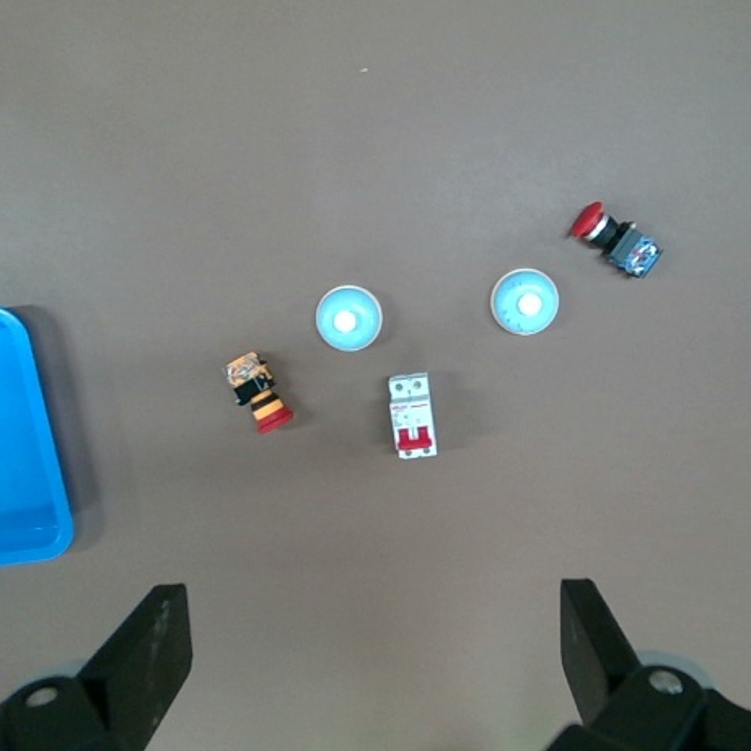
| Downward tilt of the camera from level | 78 degrees |
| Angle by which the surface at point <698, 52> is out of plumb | 90 degrees |
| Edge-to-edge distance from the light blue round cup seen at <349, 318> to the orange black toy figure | 6.4 cm |
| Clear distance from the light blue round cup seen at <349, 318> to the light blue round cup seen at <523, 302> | 10.2 cm |
